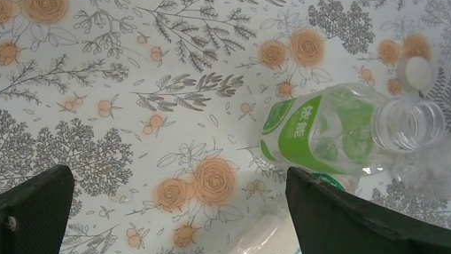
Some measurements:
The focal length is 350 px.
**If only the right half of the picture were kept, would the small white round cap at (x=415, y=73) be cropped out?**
No

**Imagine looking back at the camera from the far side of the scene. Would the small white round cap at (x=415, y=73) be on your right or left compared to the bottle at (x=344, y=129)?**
Left

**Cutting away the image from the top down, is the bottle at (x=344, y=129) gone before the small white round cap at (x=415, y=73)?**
No

